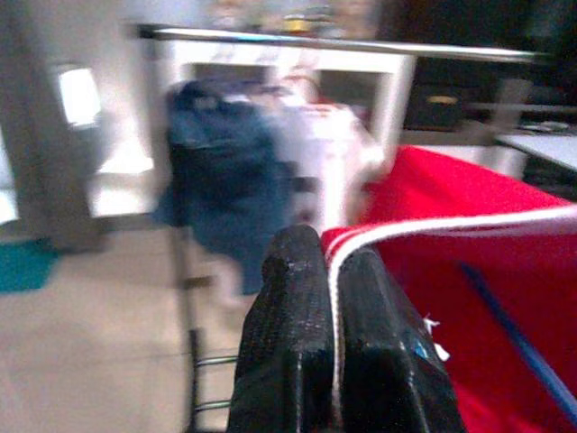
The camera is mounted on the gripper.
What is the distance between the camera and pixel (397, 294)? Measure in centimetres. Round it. About 7 centimetres
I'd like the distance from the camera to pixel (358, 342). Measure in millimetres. About 60 millimetres
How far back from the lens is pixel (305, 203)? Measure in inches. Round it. About 25 inches
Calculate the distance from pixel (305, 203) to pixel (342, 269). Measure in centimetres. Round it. About 56 centimetres
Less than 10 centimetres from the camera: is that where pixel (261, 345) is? Yep
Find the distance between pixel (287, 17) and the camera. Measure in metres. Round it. About 1.23 metres
